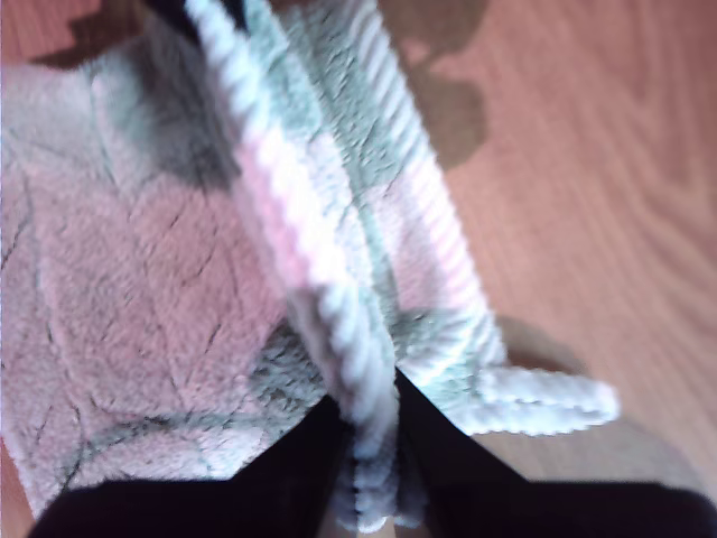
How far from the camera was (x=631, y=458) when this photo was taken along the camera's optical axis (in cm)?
17.8

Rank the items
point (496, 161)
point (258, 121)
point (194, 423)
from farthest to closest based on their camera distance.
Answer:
1. point (496, 161)
2. point (194, 423)
3. point (258, 121)

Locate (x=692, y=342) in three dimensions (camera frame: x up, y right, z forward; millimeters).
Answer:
(-26, 118, 184)

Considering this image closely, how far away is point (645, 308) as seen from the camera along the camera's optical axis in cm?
18.2

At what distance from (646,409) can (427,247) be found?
101mm

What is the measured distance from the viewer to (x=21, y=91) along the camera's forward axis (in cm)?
12.9

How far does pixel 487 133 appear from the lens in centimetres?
17.7

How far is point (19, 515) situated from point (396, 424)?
0.13 m

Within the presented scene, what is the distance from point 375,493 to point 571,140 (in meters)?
0.14

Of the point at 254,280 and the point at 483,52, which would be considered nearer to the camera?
the point at 254,280

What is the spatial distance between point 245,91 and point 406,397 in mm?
72

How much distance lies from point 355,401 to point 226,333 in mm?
46

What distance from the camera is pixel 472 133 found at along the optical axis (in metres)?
0.18

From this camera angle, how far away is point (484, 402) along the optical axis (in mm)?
161

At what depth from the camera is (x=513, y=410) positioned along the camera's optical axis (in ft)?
0.53

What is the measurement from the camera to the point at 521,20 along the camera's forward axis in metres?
0.18

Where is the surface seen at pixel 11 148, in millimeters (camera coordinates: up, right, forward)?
(31, -89, 128)

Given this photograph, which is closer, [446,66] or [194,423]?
[194,423]

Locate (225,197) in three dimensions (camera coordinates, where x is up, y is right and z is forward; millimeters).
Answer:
(19, -37, 133)

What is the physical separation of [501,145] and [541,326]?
2.55 inches

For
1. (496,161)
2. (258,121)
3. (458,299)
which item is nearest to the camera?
(258,121)

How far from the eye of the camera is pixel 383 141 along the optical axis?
15.0cm

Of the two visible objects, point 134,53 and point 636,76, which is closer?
point 134,53
